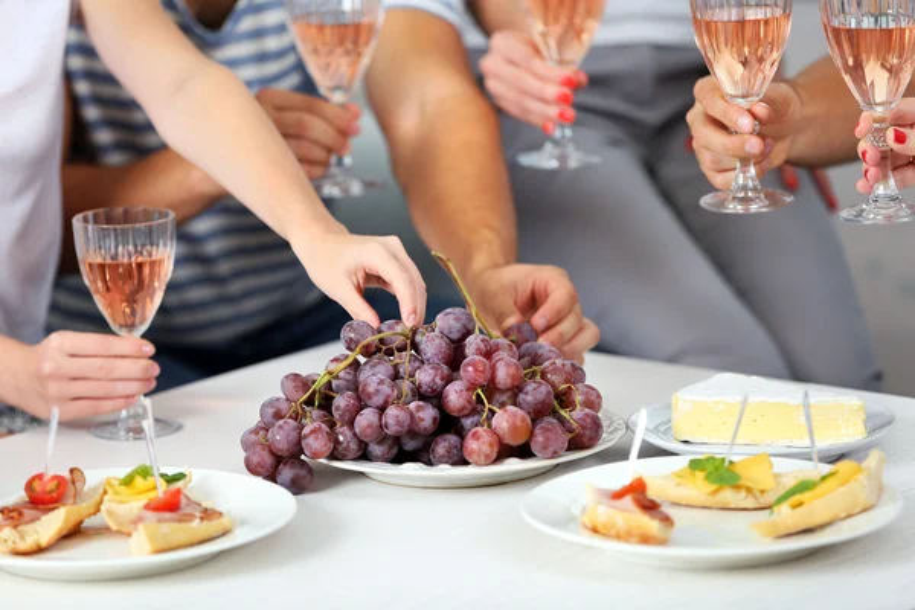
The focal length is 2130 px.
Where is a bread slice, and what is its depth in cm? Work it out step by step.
Location: (723, 493)
Opposite edges: (648, 494), (819, 475)
Span in pixels = sqrt((819 - 648)^2 + (494 - 475)^2) = 172 px
Actual span: about 11.8 cm
Depth = focal length * actual span / span in pixels = 2130 * 11.8 / 172 = 146.1 cm
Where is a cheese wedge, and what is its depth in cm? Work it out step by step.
Location: (764, 414)
Opposite edges: (671, 407), (865, 418)
Span in pixels = sqrt((865 - 671)^2 + (418 - 407)^2) = 194 px
Actual span: about 14.5 cm
Depth = focal length * actual span / span in pixels = 2130 * 14.5 / 194 = 159.2 cm
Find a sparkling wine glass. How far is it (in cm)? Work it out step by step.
Location: (128, 284)
Opposite edges: (122, 208), (134, 439)
Span in pixels = sqrt((134 - 122)^2 + (439 - 208)^2) = 231 px
Actual span: about 19.4 cm
Depth = focal length * actual span / span in pixels = 2130 * 19.4 / 231 = 178.9 cm
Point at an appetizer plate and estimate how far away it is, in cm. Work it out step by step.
Location: (693, 523)
Opposite edges: (522, 508), (888, 523)
Span in pixels = sqrt((888 - 522)^2 + (523 - 508)^2) = 366 px
Actual span: about 24.4 cm
Depth = focal length * actual span / span in pixels = 2130 * 24.4 / 366 = 142.0 cm
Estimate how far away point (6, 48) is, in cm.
208.4
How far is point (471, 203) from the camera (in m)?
2.317
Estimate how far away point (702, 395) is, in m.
1.603
